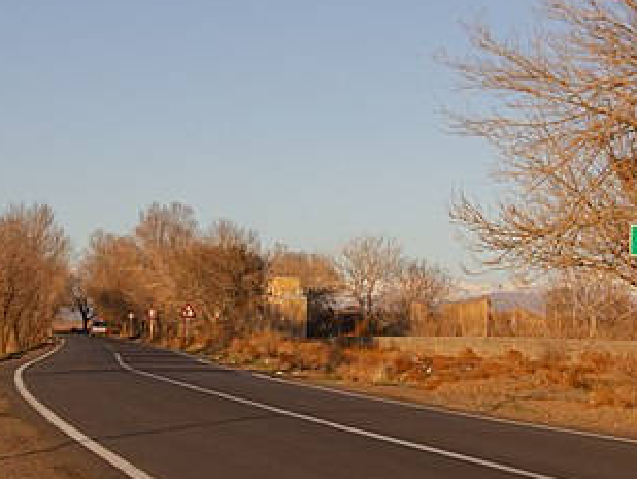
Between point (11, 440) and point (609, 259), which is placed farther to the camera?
point (609, 259)

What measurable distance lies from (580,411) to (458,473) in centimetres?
1010

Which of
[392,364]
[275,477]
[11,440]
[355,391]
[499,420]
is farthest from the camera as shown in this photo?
[392,364]

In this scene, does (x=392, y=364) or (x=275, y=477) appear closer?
(x=275, y=477)

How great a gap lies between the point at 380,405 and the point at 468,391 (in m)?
5.76

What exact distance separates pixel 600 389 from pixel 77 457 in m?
13.8

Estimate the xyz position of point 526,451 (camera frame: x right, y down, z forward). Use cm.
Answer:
(265, 268, 1564)

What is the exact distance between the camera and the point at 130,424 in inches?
771

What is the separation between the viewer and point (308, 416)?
68.9 ft

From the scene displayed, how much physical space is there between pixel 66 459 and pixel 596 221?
441 inches

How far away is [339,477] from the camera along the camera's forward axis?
12.9 metres

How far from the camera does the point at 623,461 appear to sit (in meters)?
14.6

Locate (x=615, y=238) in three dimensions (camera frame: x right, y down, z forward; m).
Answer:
(5.50, -0.02, 22.62)

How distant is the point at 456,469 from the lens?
1357 cm

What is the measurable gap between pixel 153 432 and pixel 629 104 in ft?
33.0

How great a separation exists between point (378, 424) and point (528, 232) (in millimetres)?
5052

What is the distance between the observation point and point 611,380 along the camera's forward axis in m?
33.3

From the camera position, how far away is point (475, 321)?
3087 inches

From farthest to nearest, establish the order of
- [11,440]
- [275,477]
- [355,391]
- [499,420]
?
1. [355,391]
2. [499,420]
3. [11,440]
4. [275,477]

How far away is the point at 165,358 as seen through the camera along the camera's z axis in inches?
2263

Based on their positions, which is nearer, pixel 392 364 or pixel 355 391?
pixel 355 391

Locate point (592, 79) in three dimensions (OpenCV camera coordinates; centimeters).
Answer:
(491, -286, 2175)

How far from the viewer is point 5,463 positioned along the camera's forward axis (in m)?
14.4
